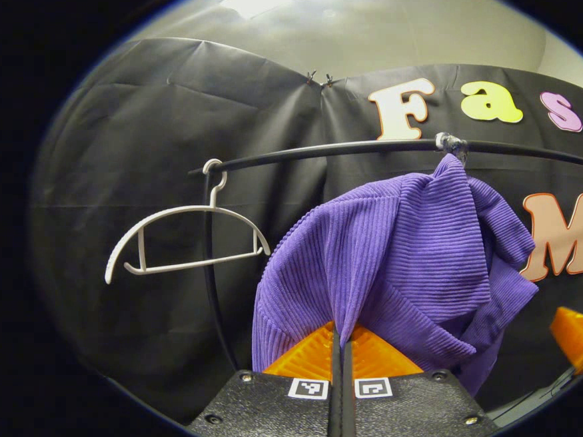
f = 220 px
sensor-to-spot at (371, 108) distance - 27 inches
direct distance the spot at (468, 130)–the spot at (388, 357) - 28 inches
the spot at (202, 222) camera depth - 13 inches
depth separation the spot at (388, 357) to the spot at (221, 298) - 19 inches
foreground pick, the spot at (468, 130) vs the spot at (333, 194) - the spot at (468, 130)
